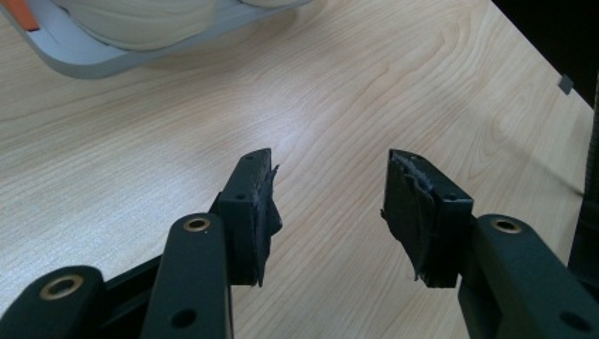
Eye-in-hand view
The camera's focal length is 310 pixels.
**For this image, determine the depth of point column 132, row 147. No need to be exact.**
The depth is 17 centimetres.

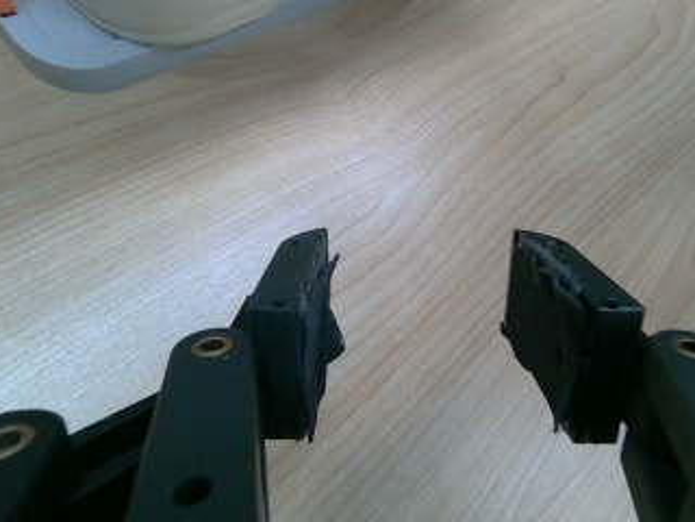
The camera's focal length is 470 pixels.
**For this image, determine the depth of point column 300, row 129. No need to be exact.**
The depth is 20 centimetres.

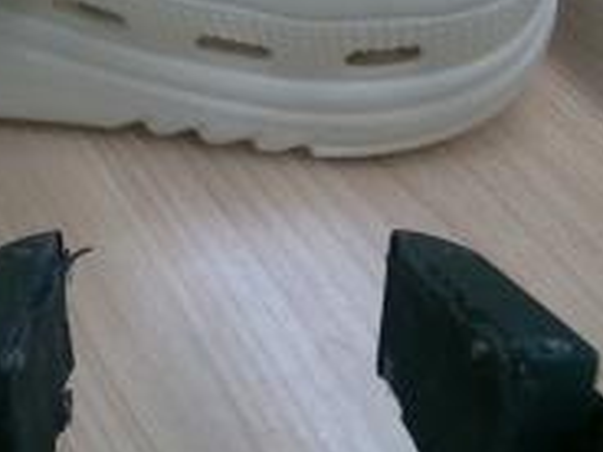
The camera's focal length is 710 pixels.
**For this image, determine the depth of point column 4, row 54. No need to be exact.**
The depth is 18 centimetres.

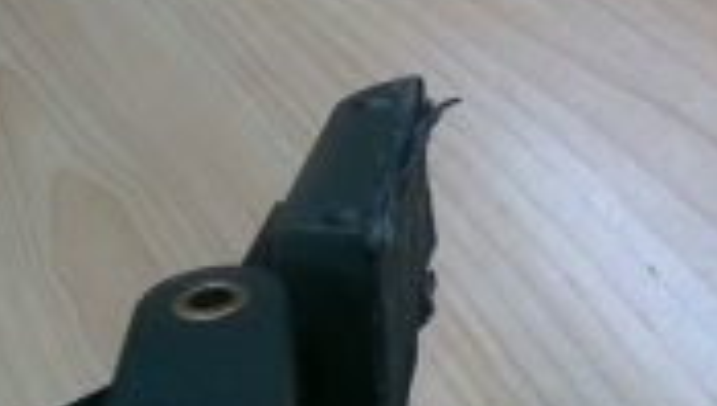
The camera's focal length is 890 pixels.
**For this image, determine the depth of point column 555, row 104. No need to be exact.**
The depth is 22 centimetres.

